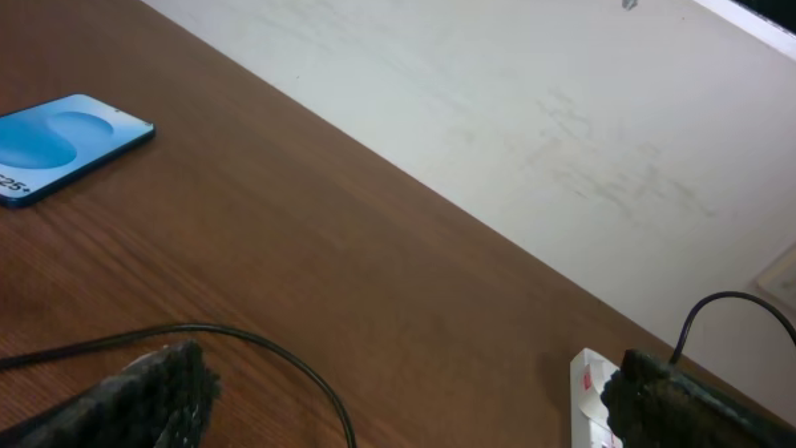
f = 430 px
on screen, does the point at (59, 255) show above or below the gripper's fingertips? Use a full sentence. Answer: In the photo, the point at (59, 255) is above the gripper's fingertips.
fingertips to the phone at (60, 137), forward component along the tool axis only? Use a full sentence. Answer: The approach depth from the fingertips to the phone at (60, 137) is about 25.8 centimetres.
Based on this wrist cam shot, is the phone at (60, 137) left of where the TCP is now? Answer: yep
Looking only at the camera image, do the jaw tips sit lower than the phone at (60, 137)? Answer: Yep.
